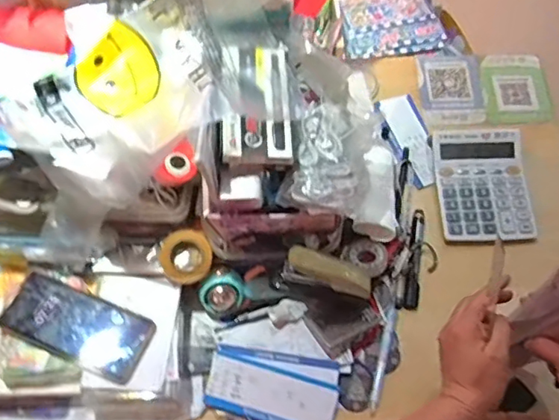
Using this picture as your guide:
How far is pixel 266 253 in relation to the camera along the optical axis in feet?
2.124

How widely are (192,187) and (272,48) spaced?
0.185 meters

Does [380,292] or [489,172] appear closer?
[380,292]

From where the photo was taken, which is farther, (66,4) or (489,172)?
(489,172)

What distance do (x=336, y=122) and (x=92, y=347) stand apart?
36.5cm

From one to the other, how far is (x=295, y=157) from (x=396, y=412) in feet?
1.061

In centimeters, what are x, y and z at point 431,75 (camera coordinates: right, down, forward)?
(24.0, -21.1, 87.4)

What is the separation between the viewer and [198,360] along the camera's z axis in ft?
2.199

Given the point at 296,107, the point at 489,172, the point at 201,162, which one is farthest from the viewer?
the point at 489,172

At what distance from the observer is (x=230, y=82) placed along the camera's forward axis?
1.877 feet

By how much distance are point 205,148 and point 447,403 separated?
326mm

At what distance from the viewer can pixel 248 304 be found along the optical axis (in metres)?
0.690

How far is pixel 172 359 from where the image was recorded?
0.620m

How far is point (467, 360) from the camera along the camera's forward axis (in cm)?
51.5

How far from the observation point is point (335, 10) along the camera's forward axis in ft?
3.662

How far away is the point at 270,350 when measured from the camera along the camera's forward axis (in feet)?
2.175

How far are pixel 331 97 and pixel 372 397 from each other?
0.352 meters

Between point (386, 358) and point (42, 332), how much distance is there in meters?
0.398

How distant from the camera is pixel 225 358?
2.139 ft

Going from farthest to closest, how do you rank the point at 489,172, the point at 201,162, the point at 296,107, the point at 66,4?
the point at 489,172, the point at 66,4, the point at 296,107, the point at 201,162

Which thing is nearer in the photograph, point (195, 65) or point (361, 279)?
point (195, 65)

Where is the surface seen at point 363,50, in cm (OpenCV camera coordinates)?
(16.0, -30.6, 106.5)

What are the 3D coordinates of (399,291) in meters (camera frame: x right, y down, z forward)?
(0.152, 0.104, 0.703)
